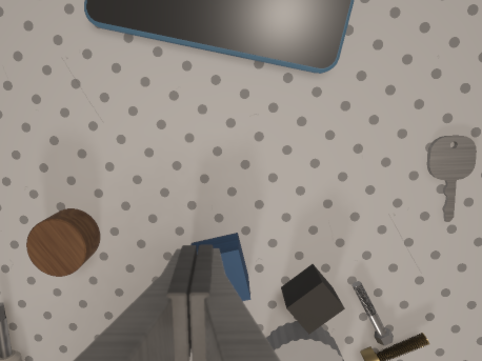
Q1. To point my fingers straight at the cap, up or down in my image?
A1. down

Q2. how far ahead along the gripper direction is the screwdriver
Report lengths in cm.
A2. 9.0 cm

Q3. Sideways adjustment for the cap? Report lengths in cm.
A3. right: 5.9 cm

Q4. Would a 20 cm advance of the TCP along its approach vector fall short of the key? (yes/no)
A4. no

